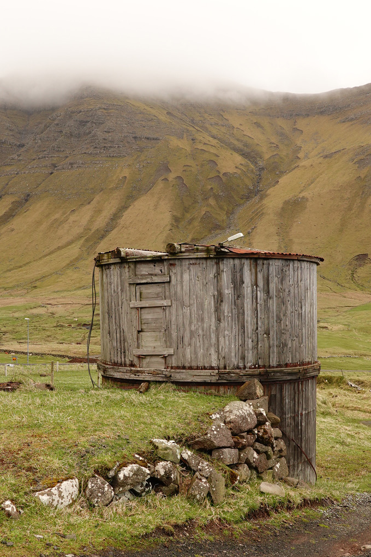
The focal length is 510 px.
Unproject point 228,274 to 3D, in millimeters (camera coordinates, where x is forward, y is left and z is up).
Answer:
(14681, -1238, 63)

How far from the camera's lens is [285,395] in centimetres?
1510

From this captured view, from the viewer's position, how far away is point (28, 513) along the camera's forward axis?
9.20m

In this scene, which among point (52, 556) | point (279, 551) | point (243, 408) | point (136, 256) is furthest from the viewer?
point (136, 256)

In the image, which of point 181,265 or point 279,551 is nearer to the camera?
point 279,551

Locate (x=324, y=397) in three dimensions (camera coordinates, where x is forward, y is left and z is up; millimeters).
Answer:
(40129, -11017, -9536)

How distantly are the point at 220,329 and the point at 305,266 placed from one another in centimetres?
398

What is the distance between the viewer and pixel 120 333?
1617cm

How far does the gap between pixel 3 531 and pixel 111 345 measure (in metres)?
8.37

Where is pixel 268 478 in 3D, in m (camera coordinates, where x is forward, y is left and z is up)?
(12.90, -2.15, -5.17)

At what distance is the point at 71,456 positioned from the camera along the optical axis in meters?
10.7

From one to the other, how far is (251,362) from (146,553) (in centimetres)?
677

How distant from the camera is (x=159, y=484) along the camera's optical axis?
1097 cm

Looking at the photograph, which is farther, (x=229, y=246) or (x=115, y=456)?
(x=229, y=246)

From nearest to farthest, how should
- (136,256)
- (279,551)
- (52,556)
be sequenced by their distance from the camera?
(52,556) → (279,551) → (136,256)

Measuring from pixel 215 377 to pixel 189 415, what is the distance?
179 cm

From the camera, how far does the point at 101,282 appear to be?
18.1m

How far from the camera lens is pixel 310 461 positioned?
15816 millimetres

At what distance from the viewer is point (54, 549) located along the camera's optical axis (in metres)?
8.39

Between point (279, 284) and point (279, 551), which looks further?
point (279, 284)

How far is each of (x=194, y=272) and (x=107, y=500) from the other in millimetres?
6956

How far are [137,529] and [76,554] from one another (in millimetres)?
1437

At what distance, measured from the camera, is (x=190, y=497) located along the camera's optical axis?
430 inches
